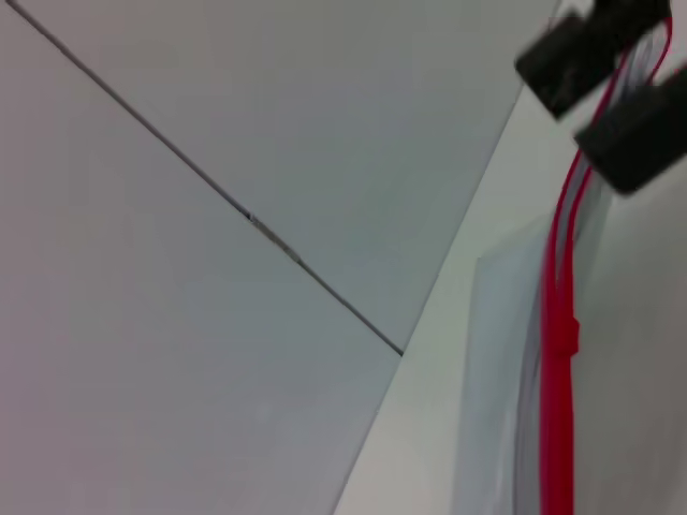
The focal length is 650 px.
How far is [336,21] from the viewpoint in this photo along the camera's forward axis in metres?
0.43

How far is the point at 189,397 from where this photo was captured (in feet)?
1.20

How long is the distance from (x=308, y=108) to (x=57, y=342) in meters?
0.21

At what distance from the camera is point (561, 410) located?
37.4 cm

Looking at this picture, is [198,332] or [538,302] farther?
[538,302]

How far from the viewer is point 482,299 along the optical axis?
0.47m

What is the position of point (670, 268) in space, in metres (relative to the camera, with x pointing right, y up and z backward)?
(0.197, -0.005, -0.390)

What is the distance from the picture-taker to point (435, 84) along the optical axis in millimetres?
510

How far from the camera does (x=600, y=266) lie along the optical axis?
0.42 m

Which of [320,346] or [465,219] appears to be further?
[465,219]

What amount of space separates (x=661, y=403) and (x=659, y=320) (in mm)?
52

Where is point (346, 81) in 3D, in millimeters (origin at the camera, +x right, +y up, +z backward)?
(7, 121, -442)

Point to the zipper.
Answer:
[557, 355]

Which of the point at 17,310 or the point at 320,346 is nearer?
the point at 17,310

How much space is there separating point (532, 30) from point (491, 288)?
279mm

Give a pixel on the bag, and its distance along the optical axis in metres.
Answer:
(499, 387), 0.419 metres

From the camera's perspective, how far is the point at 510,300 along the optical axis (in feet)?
1.50

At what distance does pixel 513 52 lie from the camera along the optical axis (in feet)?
1.93

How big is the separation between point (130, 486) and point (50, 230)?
0.458 feet

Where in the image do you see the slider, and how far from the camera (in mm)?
(569, 329), 404 mm
